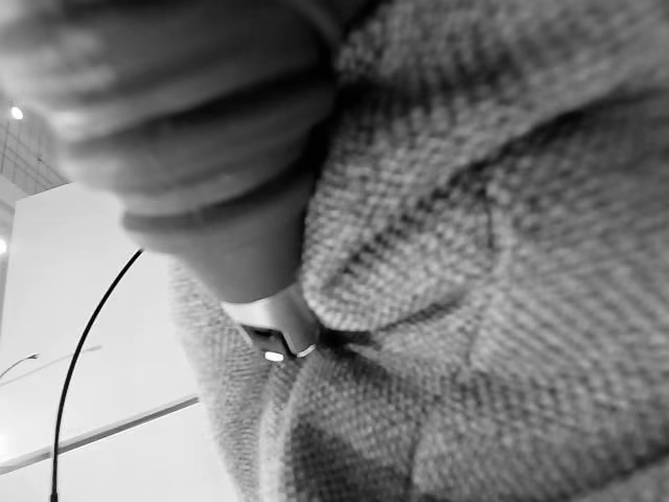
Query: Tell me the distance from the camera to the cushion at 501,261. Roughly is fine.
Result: Roughly 53 millimetres.
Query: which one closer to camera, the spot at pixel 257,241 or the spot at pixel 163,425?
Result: The spot at pixel 257,241.
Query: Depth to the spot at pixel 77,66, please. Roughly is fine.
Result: Roughly 48 millimetres.
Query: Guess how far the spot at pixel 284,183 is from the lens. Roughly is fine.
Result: Roughly 62 millimetres.
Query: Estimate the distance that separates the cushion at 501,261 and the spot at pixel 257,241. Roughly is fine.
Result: Roughly 46 millimetres.
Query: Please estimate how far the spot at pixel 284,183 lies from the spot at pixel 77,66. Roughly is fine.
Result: Roughly 37 millimetres.
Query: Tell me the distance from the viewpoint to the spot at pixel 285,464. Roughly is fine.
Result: Roughly 75 millimetres.
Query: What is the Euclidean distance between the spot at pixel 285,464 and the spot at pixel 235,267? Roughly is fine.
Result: Roughly 49 millimetres.
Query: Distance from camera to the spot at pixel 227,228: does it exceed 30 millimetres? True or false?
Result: True.
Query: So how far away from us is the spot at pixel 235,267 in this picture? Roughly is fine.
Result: Roughly 69 millimetres.
